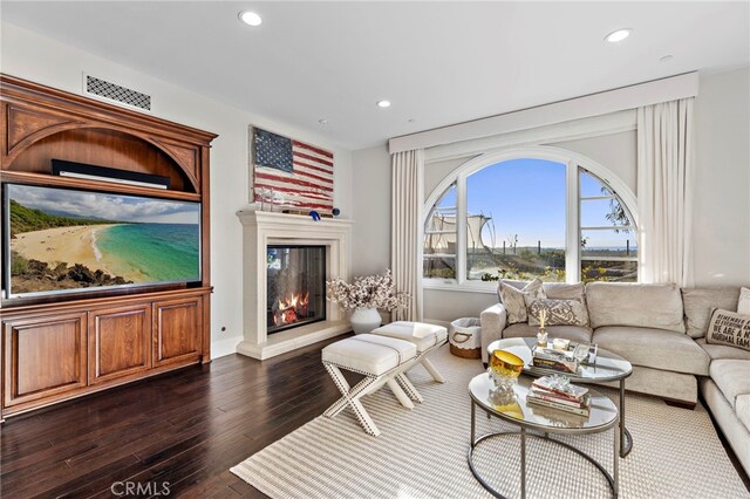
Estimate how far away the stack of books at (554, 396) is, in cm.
192.7
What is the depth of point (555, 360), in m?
2.307
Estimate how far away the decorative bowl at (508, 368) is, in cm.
202.3
